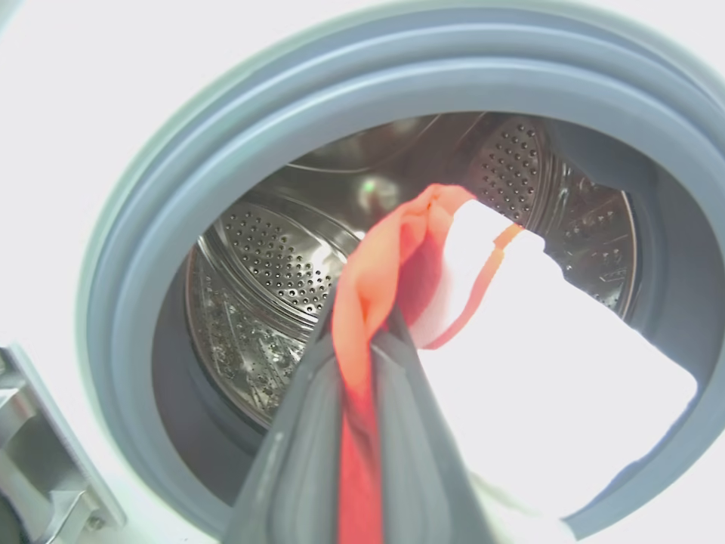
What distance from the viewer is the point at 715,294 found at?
176mm

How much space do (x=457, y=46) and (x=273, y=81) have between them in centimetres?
6.3

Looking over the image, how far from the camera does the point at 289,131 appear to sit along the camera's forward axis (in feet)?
0.437

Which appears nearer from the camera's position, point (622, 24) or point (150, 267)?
point (622, 24)

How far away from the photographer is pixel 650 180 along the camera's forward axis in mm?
184

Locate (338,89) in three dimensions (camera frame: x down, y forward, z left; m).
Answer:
(-0.063, 0.127, 0.008)

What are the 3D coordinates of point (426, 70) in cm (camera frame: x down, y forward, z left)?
(-6.8, 12.3, -2.1)

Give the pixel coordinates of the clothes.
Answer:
(381, 250)

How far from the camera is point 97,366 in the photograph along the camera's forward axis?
7.06 inches

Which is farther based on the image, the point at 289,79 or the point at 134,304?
the point at 134,304

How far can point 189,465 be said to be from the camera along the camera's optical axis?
219 millimetres

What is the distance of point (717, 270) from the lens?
168 millimetres

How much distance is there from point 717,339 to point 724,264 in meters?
0.048

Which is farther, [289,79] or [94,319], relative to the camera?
[94,319]

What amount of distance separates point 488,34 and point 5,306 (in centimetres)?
23.5

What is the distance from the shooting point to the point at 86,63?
12.3 cm

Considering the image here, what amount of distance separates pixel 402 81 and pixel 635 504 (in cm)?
29.4

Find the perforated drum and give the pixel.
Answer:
(256,280)

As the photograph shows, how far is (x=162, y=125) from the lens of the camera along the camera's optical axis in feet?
0.439
